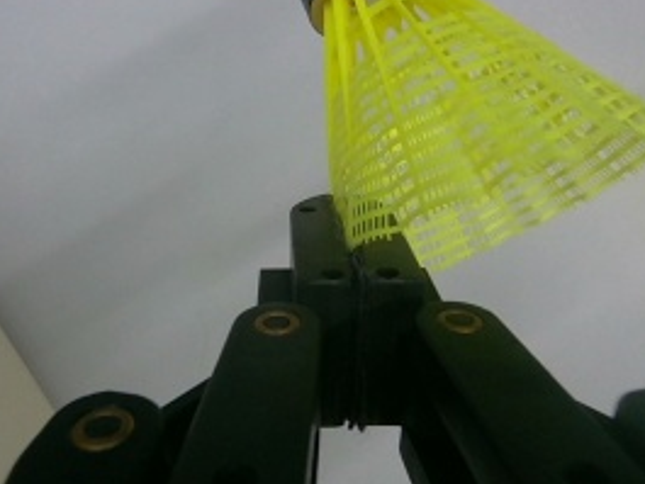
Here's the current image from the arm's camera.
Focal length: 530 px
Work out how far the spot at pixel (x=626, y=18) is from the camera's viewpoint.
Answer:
It's roughly 23.6 cm from the lens.
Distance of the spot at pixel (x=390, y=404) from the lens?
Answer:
It's about 8.9 cm away.
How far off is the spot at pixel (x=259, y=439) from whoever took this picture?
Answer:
5.7 cm or so.
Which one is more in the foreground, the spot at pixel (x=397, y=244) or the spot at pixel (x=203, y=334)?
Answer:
The spot at pixel (x=397, y=244) is closer to the camera.
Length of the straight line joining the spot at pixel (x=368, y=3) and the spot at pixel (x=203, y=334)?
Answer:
Looks like 13.5 cm.
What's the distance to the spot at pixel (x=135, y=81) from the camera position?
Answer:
Around 20.9 cm.
